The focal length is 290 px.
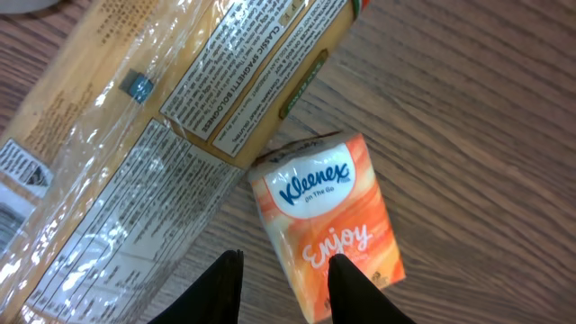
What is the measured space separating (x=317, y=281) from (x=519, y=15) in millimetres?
171

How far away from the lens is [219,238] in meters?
0.147

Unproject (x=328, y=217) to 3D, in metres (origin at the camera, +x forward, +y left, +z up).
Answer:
(0.118, -0.017, -0.023)

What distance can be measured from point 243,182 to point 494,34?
152 millimetres

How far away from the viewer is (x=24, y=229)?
102mm

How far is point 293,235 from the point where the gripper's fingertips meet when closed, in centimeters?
2.2

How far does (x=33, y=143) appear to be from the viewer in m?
0.102

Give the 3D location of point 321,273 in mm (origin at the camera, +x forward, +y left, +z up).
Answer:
(122, -15, -47)

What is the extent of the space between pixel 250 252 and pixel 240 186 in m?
0.035

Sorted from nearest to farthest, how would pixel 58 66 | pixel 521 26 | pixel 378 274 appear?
pixel 58 66 → pixel 378 274 → pixel 521 26

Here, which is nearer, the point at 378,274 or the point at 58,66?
the point at 58,66

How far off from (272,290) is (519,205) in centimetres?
15.5

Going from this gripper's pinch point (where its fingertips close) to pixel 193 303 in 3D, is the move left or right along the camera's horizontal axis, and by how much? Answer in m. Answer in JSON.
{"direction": "left", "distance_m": 0.019}

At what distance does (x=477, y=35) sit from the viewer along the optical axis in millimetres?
151

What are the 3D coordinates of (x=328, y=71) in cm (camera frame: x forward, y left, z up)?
(14.2, -2.1, 4.3)

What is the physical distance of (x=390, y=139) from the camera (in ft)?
0.502

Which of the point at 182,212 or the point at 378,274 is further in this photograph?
the point at 378,274

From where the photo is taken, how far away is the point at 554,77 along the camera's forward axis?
163mm

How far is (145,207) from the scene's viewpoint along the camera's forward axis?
104mm

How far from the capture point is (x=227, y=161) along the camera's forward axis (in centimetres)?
11.3

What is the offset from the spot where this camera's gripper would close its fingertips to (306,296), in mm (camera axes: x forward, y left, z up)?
(29, -9, -23)

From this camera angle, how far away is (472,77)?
15.4cm

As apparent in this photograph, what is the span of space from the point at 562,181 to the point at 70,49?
259 millimetres

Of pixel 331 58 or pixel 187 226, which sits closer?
pixel 187 226

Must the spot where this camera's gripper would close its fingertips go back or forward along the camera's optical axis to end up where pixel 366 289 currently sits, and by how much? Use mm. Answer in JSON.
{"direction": "back", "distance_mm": 27}

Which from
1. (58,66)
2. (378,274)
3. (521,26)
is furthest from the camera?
(521,26)

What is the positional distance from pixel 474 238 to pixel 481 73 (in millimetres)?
95
